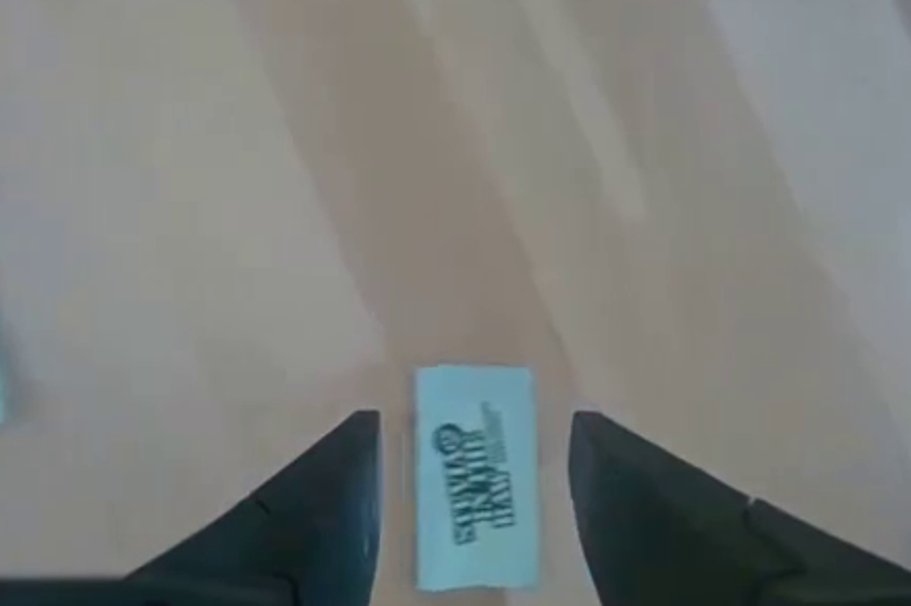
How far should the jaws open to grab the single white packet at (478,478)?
Around 3.5 cm across.
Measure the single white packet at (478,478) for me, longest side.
About 6.2 cm.
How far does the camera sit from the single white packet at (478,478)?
Close to 19.1 cm.
